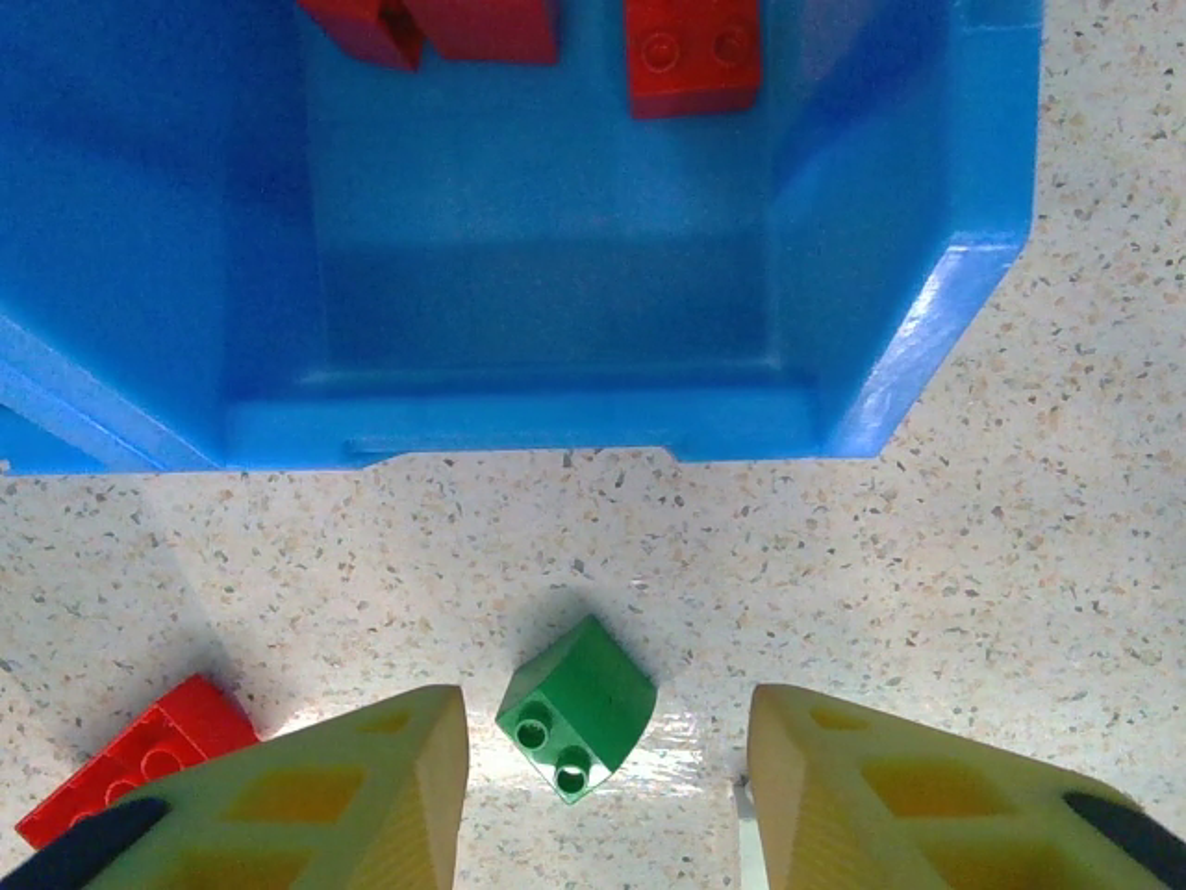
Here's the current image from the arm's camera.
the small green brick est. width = 41 millimetres
